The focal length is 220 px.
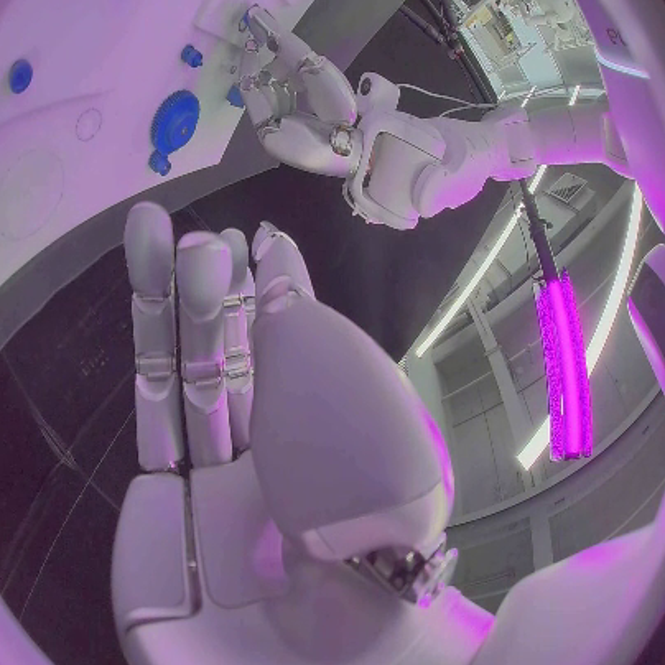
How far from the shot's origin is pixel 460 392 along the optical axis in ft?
9.021

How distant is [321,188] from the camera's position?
0.945 metres

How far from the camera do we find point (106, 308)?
46.2cm

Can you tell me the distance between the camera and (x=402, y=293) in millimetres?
1191

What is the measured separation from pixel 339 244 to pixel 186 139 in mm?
920

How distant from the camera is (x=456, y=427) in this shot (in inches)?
102.09

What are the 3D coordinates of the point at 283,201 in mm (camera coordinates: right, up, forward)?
(-219, 489, 942)

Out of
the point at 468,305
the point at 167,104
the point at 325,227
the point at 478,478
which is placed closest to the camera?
the point at 167,104

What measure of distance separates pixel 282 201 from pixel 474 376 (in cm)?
283.0

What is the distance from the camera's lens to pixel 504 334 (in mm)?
2441

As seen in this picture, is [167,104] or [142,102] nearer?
[142,102]

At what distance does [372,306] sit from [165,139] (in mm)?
1115

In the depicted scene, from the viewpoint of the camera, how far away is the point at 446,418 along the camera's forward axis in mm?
2672

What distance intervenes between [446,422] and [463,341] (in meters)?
0.867

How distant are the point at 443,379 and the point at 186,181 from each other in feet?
11.063

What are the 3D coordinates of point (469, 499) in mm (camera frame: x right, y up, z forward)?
(1571, -1511, 2021)

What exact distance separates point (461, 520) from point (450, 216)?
5.420ft

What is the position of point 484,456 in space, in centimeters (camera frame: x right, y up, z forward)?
(178.3, -117.0, 214.5)

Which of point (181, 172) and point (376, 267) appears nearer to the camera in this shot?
point (181, 172)

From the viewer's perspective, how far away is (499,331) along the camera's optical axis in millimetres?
2513

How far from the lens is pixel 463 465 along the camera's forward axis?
2.289 metres

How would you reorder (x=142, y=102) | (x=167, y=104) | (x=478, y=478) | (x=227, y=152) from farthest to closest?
(x=478, y=478)
(x=227, y=152)
(x=167, y=104)
(x=142, y=102)

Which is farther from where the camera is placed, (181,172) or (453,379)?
(453,379)
